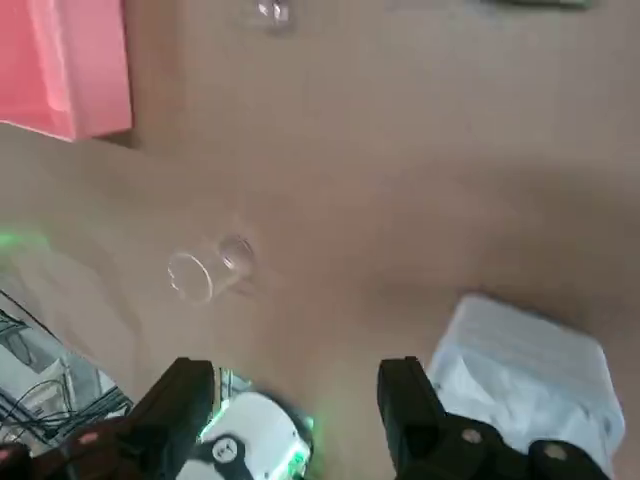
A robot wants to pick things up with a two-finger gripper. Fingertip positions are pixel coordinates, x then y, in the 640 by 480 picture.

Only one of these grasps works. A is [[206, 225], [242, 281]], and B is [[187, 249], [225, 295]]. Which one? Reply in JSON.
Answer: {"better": "B", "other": "slips"}

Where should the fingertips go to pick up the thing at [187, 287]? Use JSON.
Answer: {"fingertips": [[191, 242], [222, 298]]}

